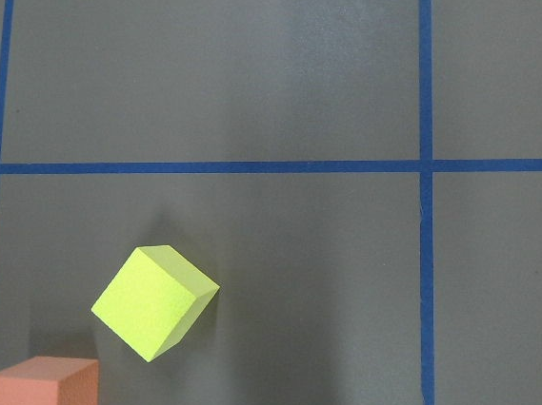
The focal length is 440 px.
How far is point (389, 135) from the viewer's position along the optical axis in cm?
36.8

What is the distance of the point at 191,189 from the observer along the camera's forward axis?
0.391 m

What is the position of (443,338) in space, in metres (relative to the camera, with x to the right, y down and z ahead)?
(0.137, 0.108, 0.353)

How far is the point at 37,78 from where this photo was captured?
0.421 meters

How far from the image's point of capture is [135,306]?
0.326 metres

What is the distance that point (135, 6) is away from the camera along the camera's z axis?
1.347 feet

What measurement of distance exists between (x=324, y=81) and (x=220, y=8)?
11.9 cm

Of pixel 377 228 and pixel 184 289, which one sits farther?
pixel 377 228

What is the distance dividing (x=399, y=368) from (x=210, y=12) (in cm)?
34.8

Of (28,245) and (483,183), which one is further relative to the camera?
(28,245)

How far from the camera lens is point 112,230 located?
1.310 ft

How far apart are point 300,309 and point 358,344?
2.14 inches

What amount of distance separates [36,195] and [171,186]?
135mm

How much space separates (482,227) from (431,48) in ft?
0.503

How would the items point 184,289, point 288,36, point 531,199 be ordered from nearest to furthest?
1. point 184,289
2. point 531,199
3. point 288,36

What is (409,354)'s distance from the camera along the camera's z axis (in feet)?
1.166

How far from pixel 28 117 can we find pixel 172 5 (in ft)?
0.581

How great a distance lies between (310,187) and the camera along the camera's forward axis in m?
0.376

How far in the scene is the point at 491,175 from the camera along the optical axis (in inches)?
13.98

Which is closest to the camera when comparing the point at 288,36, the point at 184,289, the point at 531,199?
the point at 184,289

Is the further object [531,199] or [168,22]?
[168,22]

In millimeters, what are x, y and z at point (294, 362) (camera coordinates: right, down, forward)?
(20, 133, 368)

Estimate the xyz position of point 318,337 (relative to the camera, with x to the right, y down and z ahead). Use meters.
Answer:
(0.039, 0.112, 0.367)
